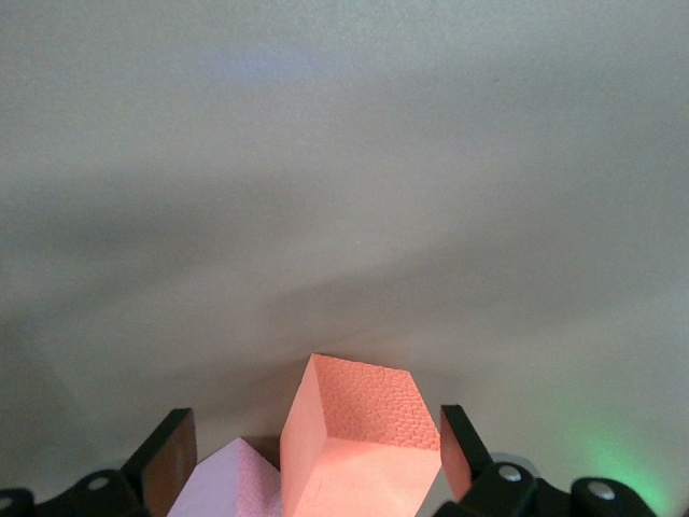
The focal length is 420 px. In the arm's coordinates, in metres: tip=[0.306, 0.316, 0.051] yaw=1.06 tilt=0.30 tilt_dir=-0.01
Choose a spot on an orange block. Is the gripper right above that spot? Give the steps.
Orange block: pixel (360, 441)
Going straight down, the gripper lands at: (308, 334)
Offset right in the image: about 0.016 m
Offset up in the image: about -0.018 m
Image right, in the arm's axes = (cos(yaw), sin(yaw)) = (cos(1.06), sin(1.06)) = (0.489, 0.872)
Image up, in the arm's axes = (-sin(yaw), cos(yaw)) = (-0.872, 0.489)
Move = offset right * image right + offset up * image up = 0.016 * (0.489, 0.872) + (-0.018) * (-0.872, 0.489) = (0.024, 0.005) m
New position = tip + move = (0.306, 0.316) + (0.024, 0.005) = (0.330, 0.321) m
Distance to move = sqrt(0.024^2 + 0.005^2) = 0.025 m
Lined up (within 0.02 m)? 0.025 >= 0.02, so no
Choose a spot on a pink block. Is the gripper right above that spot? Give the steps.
Pink block: pixel (233, 484)
Going straight down, the gripper lands at: (308, 334)
Offset right in the image: about -0.045 m
Offset up in the image: about -0.070 m
Image right, in the arm's axes = (cos(yaw), sin(yaw)) = (cos(1.06), sin(1.06)) = (0.489, 0.872)
Image up, in the arm's axes = (-sin(yaw), cos(yaw)) = (-0.872, 0.489)
Move = offset right * image right + offset up * image up = -0.045 * (0.489, 0.872) + (-0.070) * (-0.872, 0.489) = (0.039, -0.073) m
New position = tip + move = (0.306, 0.316) + (0.039, -0.073) = (0.345, 0.243) m
Distance to move = sqrt(0.039^2 + (-0.073)^2) = 0.083 m
Lined up (within 0.02 m)? 0.083 >= 0.02, so no
